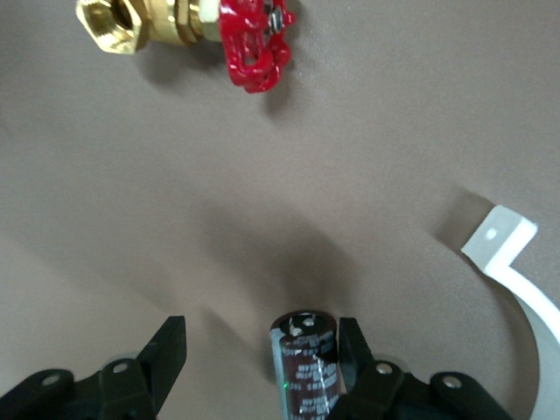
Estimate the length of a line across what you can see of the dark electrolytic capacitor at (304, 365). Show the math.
True size ≈ 2.8 cm
Edge pixels: (274, 368), (338, 362)
Apparent size = √((338 - 274)² + (368 - 362)²) = 64 px
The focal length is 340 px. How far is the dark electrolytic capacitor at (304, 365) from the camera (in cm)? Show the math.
Distance from the camera = focal length · true size / apparent size = 340 · 2.8 / 64 = 14.9 cm
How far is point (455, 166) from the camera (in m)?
0.148
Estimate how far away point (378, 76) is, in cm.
14.5
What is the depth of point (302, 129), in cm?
15.4
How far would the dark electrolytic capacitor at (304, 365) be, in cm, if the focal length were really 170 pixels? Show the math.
Distance from the camera = focal length · true size / apparent size = 170 · 2.8 / 64 = 7.4 cm
